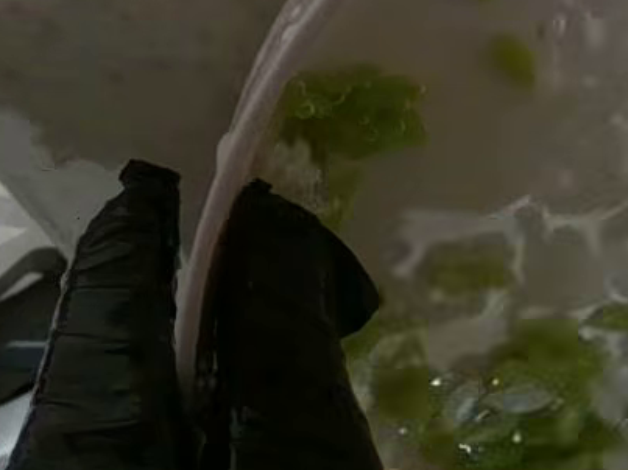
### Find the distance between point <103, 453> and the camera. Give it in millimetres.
89 mm

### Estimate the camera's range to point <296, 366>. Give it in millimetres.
102 mm

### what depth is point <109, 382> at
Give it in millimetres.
97 mm

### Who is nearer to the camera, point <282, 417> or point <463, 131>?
point <282, 417>

